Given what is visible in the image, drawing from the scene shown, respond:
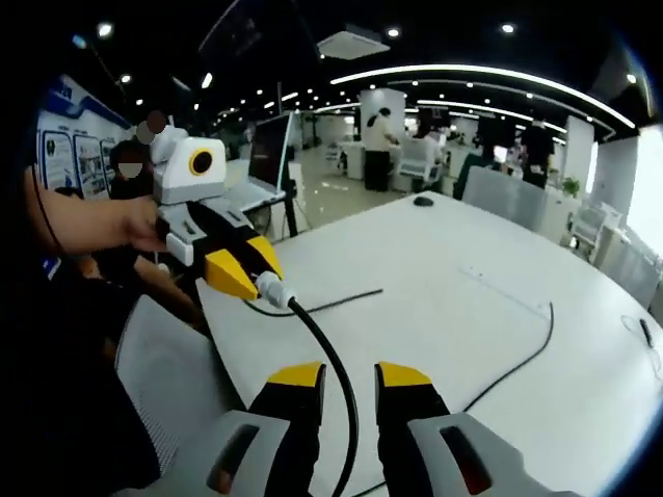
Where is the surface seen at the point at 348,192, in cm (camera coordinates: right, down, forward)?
(29.1, -96.1, 371.4)

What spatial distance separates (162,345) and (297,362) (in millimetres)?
224

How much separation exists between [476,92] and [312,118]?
4.54 m

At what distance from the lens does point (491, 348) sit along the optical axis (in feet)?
0.99

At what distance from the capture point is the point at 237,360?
323 millimetres

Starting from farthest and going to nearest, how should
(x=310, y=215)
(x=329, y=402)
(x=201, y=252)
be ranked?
(x=310, y=215)
(x=329, y=402)
(x=201, y=252)

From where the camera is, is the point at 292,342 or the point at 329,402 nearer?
the point at 329,402

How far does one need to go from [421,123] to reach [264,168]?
345.3 cm

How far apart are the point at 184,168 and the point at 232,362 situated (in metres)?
0.32

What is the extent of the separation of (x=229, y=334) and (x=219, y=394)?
12.9 centimetres

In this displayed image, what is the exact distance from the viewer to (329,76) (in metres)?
4.24

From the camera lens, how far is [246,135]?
4.80m

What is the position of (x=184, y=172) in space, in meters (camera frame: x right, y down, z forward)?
(-0.136, -0.071, 0.161)

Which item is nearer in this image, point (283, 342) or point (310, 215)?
point (283, 342)

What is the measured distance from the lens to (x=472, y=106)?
4120 mm

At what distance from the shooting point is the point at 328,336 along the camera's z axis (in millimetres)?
372

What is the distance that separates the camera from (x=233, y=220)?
19.7 centimetres

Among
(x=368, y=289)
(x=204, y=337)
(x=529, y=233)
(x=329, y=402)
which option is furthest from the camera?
(x=529, y=233)

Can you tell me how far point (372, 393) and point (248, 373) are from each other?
20.0cm

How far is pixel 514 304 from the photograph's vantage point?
385 millimetres

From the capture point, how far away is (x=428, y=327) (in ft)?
1.22

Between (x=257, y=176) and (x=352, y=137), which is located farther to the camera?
(x=352, y=137)

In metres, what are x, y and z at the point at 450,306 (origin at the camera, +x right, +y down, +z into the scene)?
(0.254, 0.122, 0.411)
